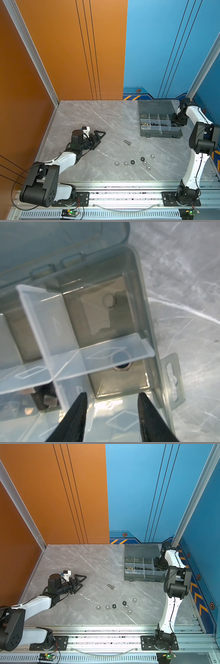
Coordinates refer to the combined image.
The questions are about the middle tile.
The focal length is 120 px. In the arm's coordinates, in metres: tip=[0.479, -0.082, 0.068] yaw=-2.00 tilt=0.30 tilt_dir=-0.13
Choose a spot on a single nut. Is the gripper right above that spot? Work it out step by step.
Single nut: pixel (121, 369)
Going straight down, the gripper lands at: (114, 367)
Offset right in the picture ≈ 0.008 m
Offset up in the picture ≈ -0.002 m
Picture right, in the arm's axes = (cos(yaw), sin(yaw)) = (cos(-2.00), sin(-2.00)) = (-0.416, -0.909)
Picture up, in the arm's axes = (-sin(yaw), cos(yaw)) = (0.909, -0.416)
Move = offset right · picture right + offset up · picture up = 0.008 · (-0.416, -0.909) + (-0.002) · (0.909, -0.416) = (-0.005, -0.006) m
Target = tip + move = (0.479, -0.082) + (-0.005, -0.006) = (0.474, -0.088) m
Distance to move = √((-0.005)² + (-0.006)²) = 0.008 m
Lined up (within 0.02 m)? 0.008 < 0.02, so yes
